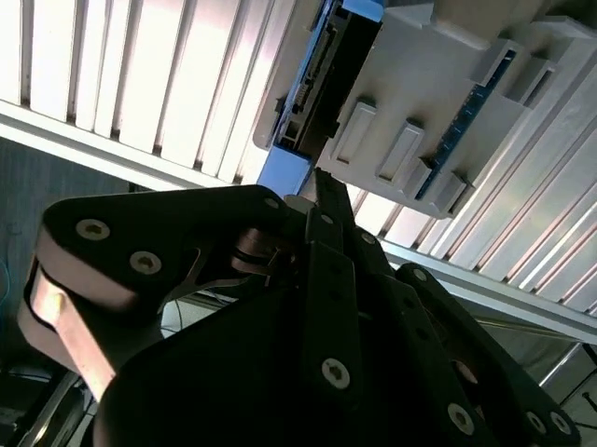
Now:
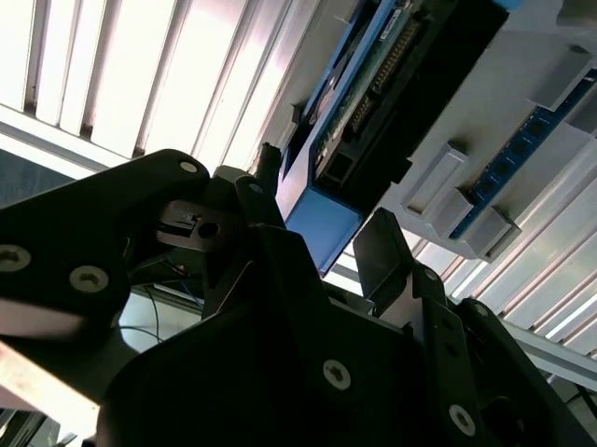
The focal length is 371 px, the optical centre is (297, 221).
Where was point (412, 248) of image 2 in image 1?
[390, 212]
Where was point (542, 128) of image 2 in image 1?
[477, 101]
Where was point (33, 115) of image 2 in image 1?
[73, 124]
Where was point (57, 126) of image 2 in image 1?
[92, 131]
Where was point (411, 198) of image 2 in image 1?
[381, 168]
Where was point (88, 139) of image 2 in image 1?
[116, 140]
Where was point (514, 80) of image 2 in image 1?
[453, 64]
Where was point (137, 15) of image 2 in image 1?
[150, 38]
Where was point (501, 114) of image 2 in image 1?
[447, 92]
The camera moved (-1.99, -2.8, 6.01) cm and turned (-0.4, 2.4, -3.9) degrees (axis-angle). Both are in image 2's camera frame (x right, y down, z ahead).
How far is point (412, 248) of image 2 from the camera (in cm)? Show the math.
Same point in image 1: (390, 212)
Lens distortion: small
Corrected for the turn = (390, 212) rotated by (0.4, -2.4, 3.9) degrees = (374, 215)
Shift in x = 374 - 412 = -38 px
Pixels from centre = 374 - 297 = 77 px
Depth = (focal length * move right - pixels from centre * move ahead) / shift = (371 * (-1.99) - 77 * 6.01) / (-38) = (-738.29 - 462.77) / (-38) = -1201.06 / (-38) = 31.6 cm
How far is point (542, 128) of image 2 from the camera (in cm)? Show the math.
Same point in image 1: (477, 101)
Lens distortion: small
Corrected for the turn = (477, 101) rotated by (0.4, -2.4, 3.9) degrees = (466, 112)
Shift in x = 466 - 542 = -76 px
Pixels from centre = 466 - 297 = 169 px
Depth = (focal length * move right - pixels from centre * move ahead) / shift = (371 * (-1.99) - 169 * 6.01) / (-76) = (-738.29 - 1015.69) / (-76) = -1753.98 / (-76) = 23.1 cm
